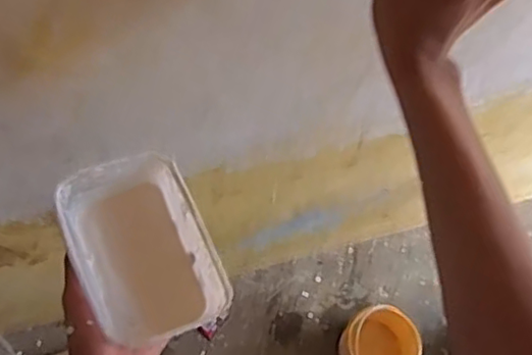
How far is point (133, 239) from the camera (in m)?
0.566
